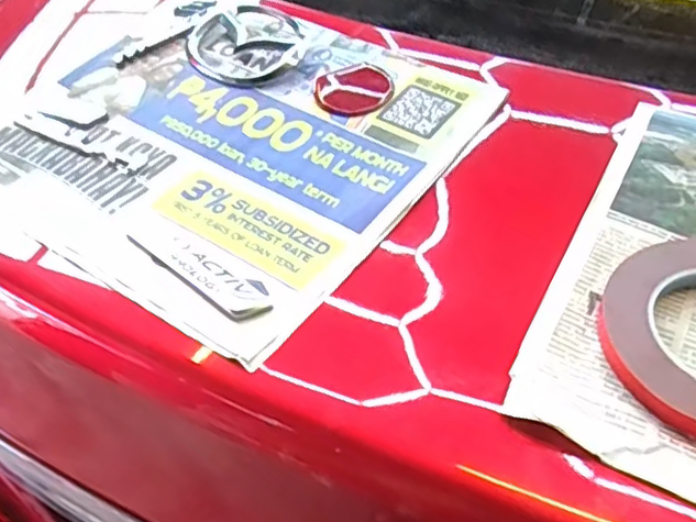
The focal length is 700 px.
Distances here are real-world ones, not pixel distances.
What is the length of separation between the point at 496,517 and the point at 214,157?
0.298 m

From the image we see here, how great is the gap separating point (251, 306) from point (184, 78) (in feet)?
0.803

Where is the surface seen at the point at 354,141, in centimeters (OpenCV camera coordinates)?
(0.5, -8.3, 48.2)

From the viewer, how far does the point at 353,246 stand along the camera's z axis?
0.412m

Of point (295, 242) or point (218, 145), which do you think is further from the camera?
point (218, 145)

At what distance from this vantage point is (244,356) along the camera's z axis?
35.7cm

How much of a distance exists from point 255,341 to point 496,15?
0.358 meters

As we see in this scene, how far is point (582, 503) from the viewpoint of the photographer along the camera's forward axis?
30.2 cm

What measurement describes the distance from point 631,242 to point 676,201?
4.8 cm

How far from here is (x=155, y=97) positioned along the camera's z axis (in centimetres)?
53.1

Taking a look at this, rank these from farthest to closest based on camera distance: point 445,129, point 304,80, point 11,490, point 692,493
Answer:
point 11,490 → point 304,80 → point 445,129 → point 692,493

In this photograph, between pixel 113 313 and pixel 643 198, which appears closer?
pixel 113 313

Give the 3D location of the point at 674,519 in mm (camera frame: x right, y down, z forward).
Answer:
(138, 109, 294)

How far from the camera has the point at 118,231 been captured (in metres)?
0.432

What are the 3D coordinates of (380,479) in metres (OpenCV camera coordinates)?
(0.015, 0.101, 0.322)

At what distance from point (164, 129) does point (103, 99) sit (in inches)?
2.71

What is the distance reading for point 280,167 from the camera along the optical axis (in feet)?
1.530

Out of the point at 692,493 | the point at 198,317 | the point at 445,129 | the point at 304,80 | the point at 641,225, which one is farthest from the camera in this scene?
the point at 304,80

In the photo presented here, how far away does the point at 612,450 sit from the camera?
1.032ft

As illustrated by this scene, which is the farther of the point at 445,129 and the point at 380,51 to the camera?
the point at 380,51

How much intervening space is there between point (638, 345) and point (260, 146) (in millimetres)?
275

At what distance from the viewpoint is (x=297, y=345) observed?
1.188 ft

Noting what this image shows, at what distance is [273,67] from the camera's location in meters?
0.544
